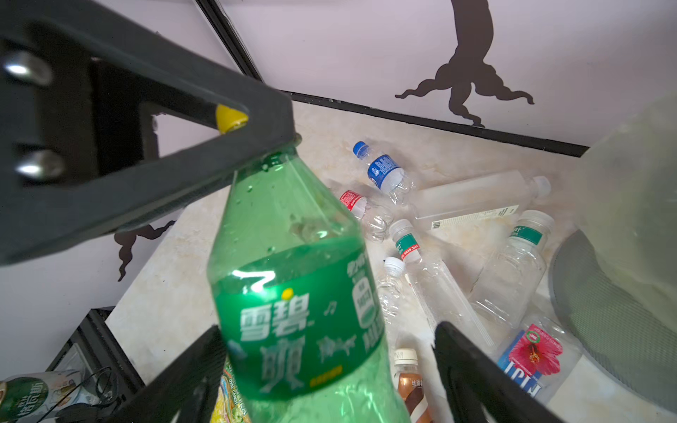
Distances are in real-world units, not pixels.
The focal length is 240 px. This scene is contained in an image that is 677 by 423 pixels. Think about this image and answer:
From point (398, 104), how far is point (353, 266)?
0.568 metres

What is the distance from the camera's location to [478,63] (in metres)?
0.418

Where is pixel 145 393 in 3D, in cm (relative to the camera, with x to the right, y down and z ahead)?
(-4.9, 4.8, 6.3)

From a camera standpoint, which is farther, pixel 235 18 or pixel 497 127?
pixel 235 18

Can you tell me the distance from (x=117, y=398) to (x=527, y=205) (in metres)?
0.803

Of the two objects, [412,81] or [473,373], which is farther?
[412,81]

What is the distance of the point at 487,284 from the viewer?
0.323 meters

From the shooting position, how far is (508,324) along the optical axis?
0.297 metres

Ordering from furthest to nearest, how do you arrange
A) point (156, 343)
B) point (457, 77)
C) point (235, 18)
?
point (235, 18) → point (156, 343) → point (457, 77)

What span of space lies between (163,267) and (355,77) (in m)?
0.638

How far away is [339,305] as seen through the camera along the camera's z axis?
7.1 centimetres

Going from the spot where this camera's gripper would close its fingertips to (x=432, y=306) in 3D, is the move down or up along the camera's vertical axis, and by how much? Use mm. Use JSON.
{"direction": "down", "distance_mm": 89}

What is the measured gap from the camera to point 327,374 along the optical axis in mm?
69

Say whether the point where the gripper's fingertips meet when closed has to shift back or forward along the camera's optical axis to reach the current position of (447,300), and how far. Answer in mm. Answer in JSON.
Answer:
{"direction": "forward", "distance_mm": 233}

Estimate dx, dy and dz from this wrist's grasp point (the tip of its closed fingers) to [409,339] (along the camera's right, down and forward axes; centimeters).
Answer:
(12.5, 14.9, 27.0)

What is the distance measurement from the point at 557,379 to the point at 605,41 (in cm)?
41.0

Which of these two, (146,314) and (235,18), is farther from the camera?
(235,18)

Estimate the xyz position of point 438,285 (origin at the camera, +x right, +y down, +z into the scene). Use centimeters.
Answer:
(16.2, 11.6, 34.8)

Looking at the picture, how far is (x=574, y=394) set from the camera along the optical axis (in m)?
0.290

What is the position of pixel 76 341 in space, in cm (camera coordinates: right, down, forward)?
(-59.4, 31.3, 55.9)

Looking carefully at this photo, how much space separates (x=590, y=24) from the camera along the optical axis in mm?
315

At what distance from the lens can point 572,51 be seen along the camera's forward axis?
1.131 ft

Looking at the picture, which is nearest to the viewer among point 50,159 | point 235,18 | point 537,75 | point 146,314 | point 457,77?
point 50,159

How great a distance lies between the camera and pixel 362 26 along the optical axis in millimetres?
466

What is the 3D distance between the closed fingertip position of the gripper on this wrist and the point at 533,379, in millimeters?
322

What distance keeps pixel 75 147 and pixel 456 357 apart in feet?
0.425

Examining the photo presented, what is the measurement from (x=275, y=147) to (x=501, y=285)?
363 millimetres
